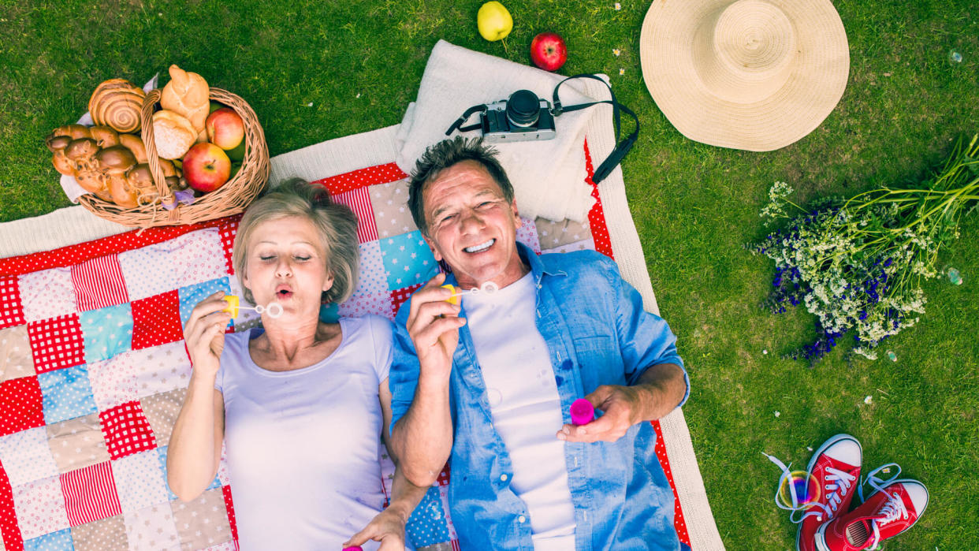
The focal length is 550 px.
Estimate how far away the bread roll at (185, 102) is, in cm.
275.6
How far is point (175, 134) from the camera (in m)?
2.703
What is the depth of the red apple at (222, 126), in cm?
285.9
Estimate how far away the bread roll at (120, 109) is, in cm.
282.8
